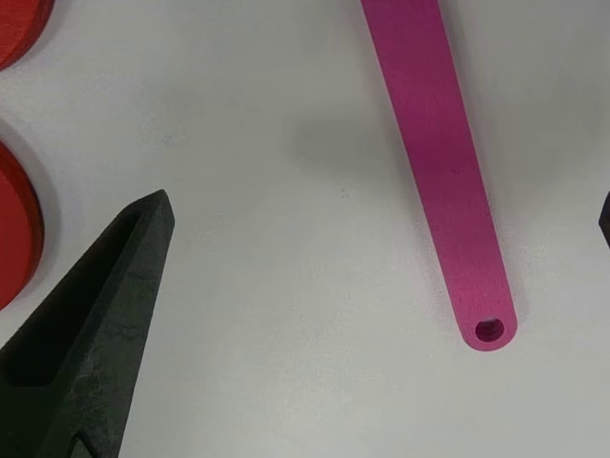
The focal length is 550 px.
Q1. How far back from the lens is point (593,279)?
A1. Seen from the camera, point (593,279) lies at a depth of 16.7 centimetres.

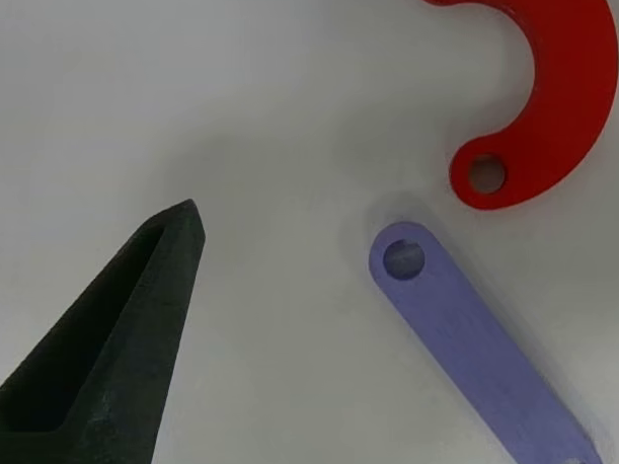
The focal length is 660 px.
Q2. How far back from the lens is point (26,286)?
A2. Seen from the camera, point (26,286) lies at a depth of 18.2 centimetres.

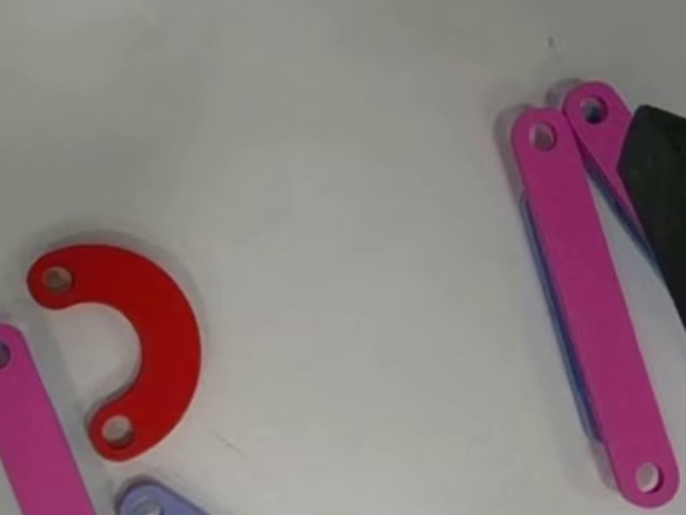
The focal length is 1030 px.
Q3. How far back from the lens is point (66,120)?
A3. Seen from the camera, point (66,120) lies at a depth of 32.2 centimetres.

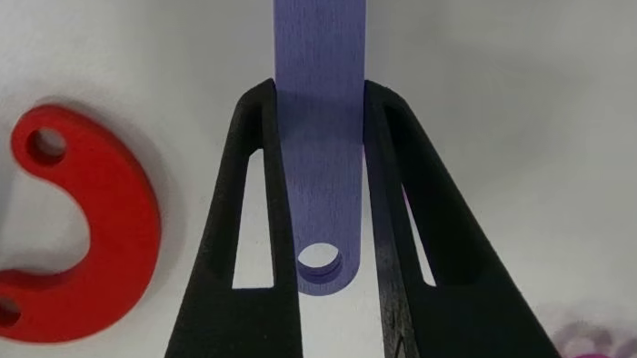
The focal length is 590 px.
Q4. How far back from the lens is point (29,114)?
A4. Seen from the camera, point (29,114) lies at a depth of 14.2 centimetres.

